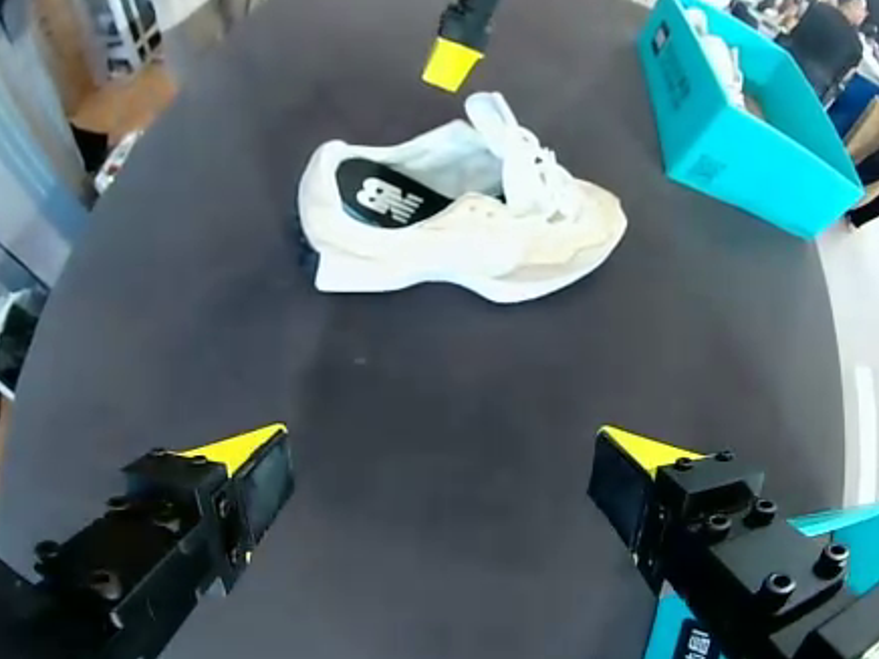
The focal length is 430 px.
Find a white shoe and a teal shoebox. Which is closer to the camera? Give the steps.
White shoe: at (476, 208), depth ≈ 28.0 cm
Teal shoebox: at (785, 168), depth ≈ 39.1 cm
Depths: 28.0 < 39.1
Answer: white shoe
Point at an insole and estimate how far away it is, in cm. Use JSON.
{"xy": [386, 198], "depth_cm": 31.3}
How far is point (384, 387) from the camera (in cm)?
32.4
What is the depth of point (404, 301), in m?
0.358
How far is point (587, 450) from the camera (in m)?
0.321
